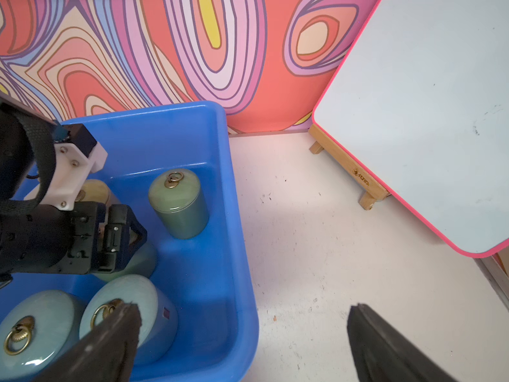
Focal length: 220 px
The grey canister seen at (37, 331): lateral and vertical shift needed to align the TCP (centimetres)?
21.4 cm to the left and 12.7 cm down
would 19 cm of forward travel leave the gripper short of the wooden stand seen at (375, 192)
Yes
How far are the pincers' tips from the green canister seen at (175, 191) (centimetres)?
~25.9 cm
What forward advance puts the fingertips level with the grey canister seen at (37, 331) (centimetres)?
~7.3 cm
